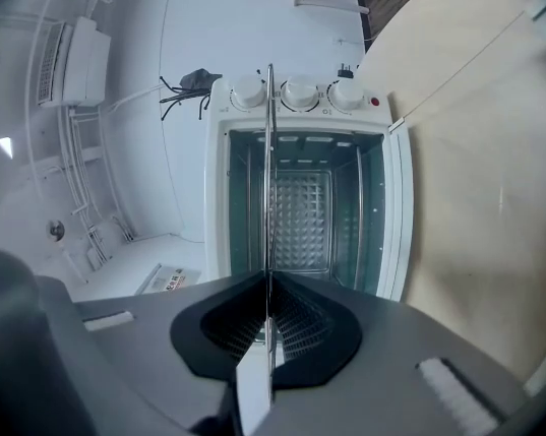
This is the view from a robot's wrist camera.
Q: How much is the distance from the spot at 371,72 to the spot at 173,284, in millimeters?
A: Around 1786 millimeters
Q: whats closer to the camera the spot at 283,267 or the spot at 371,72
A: The spot at 371,72
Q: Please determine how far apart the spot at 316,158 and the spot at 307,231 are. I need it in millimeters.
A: Around 205 millimeters
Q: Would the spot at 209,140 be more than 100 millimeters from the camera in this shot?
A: Yes
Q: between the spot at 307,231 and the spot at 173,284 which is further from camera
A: The spot at 173,284
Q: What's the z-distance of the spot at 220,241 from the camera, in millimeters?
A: Around 183 millimeters
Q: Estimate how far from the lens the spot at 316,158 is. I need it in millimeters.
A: Around 287 millimeters
